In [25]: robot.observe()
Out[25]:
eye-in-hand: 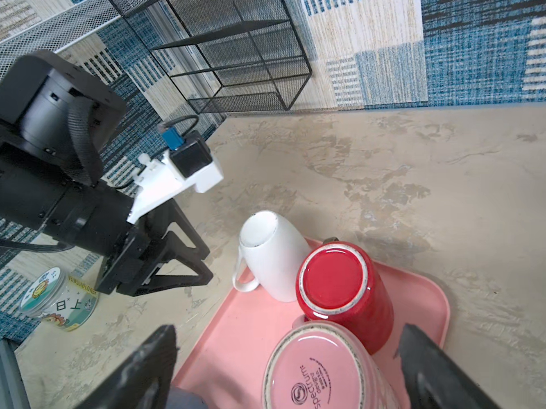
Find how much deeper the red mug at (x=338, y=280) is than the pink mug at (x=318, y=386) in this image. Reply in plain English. It's 71 millimeters farther away.
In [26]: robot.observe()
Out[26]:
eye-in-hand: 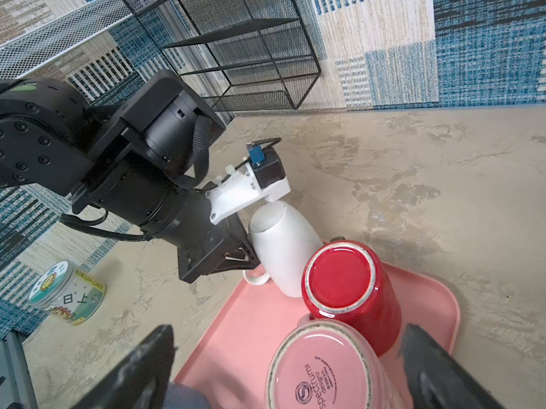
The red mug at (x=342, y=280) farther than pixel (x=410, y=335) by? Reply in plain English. 174 millimeters.
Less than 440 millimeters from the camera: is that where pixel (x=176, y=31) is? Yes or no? No
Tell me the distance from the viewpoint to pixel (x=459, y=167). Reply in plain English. 382 millimeters or so.
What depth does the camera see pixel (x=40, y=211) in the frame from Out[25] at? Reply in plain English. Around 228 millimeters.
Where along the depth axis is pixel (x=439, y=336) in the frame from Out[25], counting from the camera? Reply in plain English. I'd say 274 millimeters.
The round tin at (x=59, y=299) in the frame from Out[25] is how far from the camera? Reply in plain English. It's roughly 516 millimeters from the lens.
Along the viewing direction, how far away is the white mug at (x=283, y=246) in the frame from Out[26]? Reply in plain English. 321 millimeters or so.
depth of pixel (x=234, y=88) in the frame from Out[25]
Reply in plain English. I'd say 776 millimeters.
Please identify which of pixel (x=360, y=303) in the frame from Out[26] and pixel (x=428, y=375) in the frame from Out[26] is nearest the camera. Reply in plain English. pixel (x=428, y=375) in the frame from Out[26]
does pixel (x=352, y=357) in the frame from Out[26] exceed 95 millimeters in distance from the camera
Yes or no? Yes
